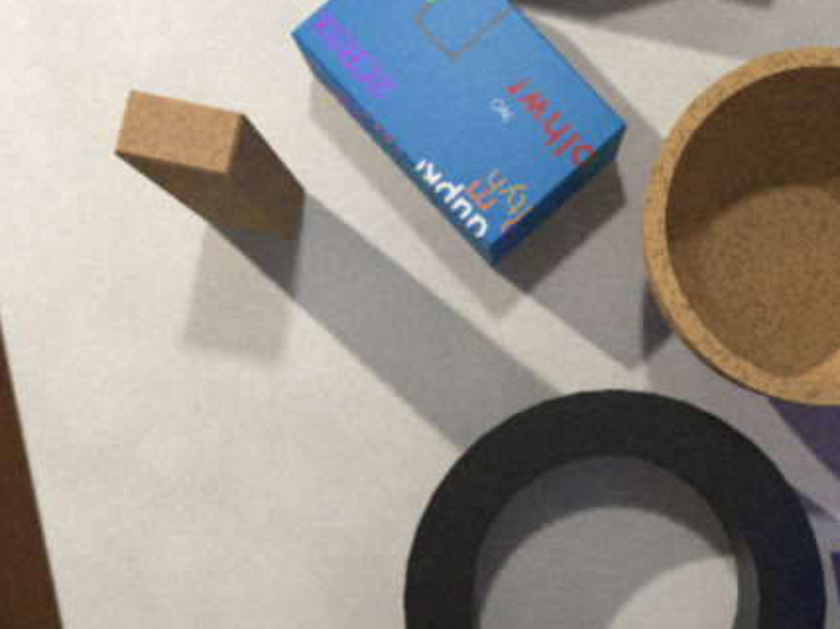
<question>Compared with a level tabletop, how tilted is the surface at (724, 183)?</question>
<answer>About 46 degrees.</answer>
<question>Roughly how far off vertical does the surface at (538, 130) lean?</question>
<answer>About 90 degrees.</answer>
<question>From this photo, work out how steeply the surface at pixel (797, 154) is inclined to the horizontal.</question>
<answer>About 50 degrees.</answer>
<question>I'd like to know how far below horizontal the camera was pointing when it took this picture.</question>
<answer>About 81 degrees.</answer>
